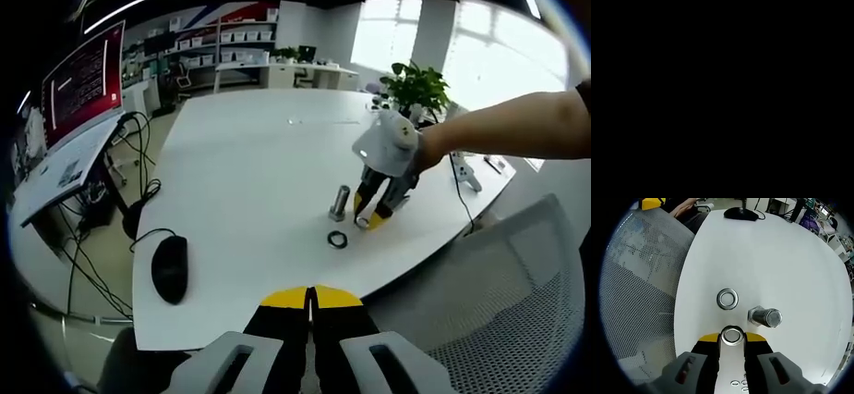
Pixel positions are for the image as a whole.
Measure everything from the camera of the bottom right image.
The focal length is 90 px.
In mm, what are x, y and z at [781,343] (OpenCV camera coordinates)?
(98, 91, 123)

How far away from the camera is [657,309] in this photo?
0.132 m

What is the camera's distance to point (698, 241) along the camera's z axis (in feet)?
0.591

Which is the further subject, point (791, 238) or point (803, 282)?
point (791, 238)

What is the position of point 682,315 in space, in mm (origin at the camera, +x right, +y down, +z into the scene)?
(-92, 39, 145)

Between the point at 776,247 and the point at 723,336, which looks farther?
the point at 776,247

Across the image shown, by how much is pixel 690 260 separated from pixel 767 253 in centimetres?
17.2

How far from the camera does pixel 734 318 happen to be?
0.455ft

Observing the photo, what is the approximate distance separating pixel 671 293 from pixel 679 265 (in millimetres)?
72

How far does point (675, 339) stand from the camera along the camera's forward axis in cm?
13.5

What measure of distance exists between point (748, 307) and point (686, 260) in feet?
0.544

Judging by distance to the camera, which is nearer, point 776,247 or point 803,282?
point 803,282

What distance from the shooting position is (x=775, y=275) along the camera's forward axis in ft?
0.490

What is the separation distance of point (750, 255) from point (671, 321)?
0.759 ft

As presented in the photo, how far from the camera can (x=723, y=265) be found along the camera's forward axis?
0.160 m

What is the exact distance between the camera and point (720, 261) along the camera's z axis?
16.2 centimetres

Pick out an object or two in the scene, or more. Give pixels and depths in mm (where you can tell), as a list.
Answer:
- white table (776, 259): 157 mm
- grey mesh chair (638, 280)
- steel washer (731, 335): 131 mm
- threaded stud (765, 317): 74 mm

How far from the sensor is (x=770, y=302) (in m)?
0.140
